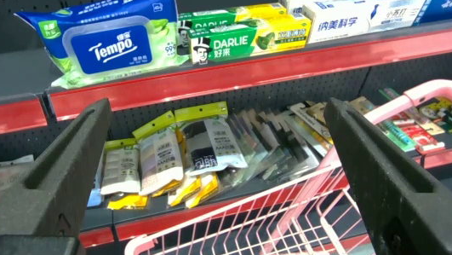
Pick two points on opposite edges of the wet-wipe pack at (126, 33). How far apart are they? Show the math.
True size ≈ 17.4 cm
Edge pixels: (46, 49), (176, 24)
Size in pixels = √((176 − 46)² + (49 − 24)²) = 132 px
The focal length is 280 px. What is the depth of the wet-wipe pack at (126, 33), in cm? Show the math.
Depth = focal length × true size / size in pixels = 280 × 17.4 / 132 = 36.9 cm
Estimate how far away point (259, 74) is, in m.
0.47
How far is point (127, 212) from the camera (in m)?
0.73
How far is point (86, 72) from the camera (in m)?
0.39
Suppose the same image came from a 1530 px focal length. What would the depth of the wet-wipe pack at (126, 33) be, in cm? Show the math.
Depth = focal length × true size / size in pixels = 1530 × 17.4 / 132 = 201.7 cm
